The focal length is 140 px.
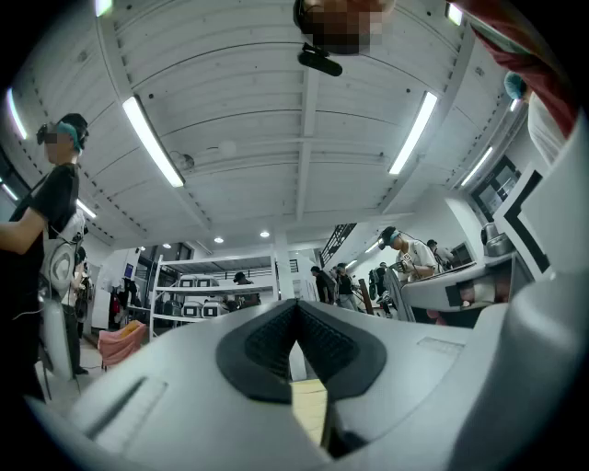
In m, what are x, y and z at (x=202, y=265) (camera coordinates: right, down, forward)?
(-1.514, 0.553, 2.051)

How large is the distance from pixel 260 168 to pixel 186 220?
2058 millimetres

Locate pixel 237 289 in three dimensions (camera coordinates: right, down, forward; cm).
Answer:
(-78.9, 81.1, 181.5)

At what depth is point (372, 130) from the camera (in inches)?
61.79

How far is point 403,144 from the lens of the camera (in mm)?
1375

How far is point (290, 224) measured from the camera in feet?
9.691

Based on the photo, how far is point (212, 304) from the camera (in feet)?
5.737

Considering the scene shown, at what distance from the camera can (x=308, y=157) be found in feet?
5.596

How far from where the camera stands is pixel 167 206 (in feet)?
7.055

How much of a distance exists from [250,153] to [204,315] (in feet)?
7.977

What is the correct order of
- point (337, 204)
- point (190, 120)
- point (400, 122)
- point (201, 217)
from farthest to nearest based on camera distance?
point (337, 204) > point (201, 217) > point (400, 122) > point (190, 120)

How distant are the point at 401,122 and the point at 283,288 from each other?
10.649ft

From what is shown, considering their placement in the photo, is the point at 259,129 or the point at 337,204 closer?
the point at 259,129

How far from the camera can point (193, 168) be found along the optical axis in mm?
1693

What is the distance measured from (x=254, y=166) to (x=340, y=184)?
1.564 metres

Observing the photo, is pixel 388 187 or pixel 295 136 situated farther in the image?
pixel 388 187

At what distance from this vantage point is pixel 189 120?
3.676 ft

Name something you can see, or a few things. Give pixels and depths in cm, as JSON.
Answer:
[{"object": "white ceiling", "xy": [304, 175], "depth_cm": 196.3}]
